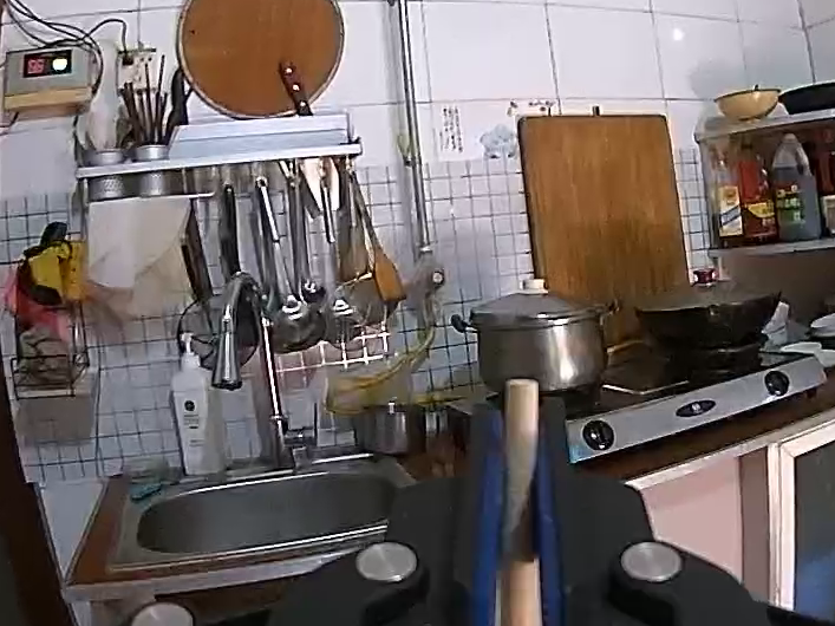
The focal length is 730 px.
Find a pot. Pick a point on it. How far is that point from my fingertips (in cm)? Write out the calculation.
Where the fingertips would meet: at (519, 431), depth ≈ 12.9 cm
Pot: at (541, 343), depth ≈ 128.6 cm
Forward = object depth − fingertip depth = 128.6 − 12.9 = 115.7 cm
Right of the fingertips ≈ 4.9 cm
Down from the fingertips ≈ 16.3 cm
Total distance = √(forward² + right² + down²) = √(115.7² + 4.9² + 16.3²) = 116.9 cm
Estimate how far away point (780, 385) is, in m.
1.37
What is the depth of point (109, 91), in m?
1.33
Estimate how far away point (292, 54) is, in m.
1.51
